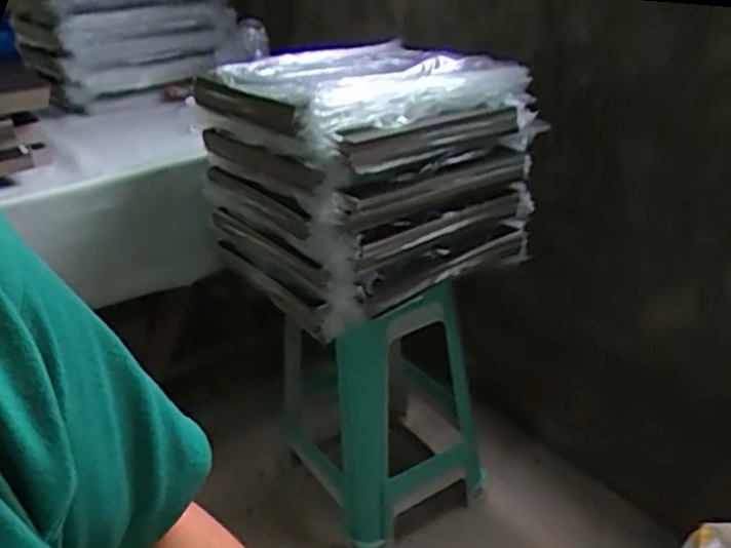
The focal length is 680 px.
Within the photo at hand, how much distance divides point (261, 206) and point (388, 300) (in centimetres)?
29.0

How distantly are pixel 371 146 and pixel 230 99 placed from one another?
28.6 cm

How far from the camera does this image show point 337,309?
3.813 feet

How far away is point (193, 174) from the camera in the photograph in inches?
55.11

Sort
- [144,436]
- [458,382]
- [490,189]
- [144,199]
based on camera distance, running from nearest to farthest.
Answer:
[144,436]
[490,189]
[144,199]
[458,382]

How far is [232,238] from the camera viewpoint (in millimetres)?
1326

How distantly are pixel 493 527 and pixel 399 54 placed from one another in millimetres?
1072

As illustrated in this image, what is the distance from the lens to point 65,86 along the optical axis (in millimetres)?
1703

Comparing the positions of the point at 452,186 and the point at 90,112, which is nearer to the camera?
the point at 452,186

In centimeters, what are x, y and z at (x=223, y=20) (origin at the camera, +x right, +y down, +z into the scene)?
(-38.1, -68.1, 181.2)

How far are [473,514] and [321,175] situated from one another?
3.083 ft

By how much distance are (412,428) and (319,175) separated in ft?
3.290

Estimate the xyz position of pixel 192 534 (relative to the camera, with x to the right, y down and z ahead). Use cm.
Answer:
(-9.4, 14.2, 36.8)

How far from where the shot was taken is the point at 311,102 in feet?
3.366

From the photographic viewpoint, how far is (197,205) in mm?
1405

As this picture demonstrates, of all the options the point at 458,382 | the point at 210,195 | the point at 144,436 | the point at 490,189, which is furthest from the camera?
the point at 458,382

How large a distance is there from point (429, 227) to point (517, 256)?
0.844 ft

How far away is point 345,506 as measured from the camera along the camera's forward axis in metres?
1.509

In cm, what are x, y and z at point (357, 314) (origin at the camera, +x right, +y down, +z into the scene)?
(-1.3, 6.8, 113.6)

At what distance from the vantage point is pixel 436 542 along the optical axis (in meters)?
1.540

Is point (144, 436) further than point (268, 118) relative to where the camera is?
No

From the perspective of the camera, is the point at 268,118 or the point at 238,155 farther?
the point at 238,155

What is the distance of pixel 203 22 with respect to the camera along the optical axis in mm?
1842
